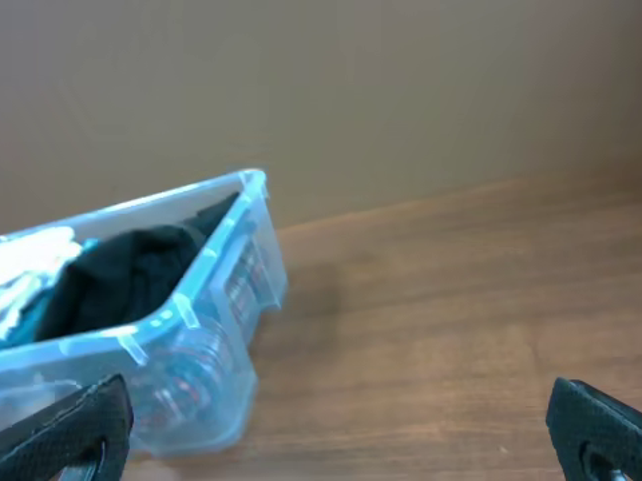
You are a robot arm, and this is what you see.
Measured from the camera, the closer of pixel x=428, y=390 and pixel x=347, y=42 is pixel x=428, y=390.
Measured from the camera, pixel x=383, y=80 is 528 millimetres away.
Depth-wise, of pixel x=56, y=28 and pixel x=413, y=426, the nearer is pixel x=413, y=426.
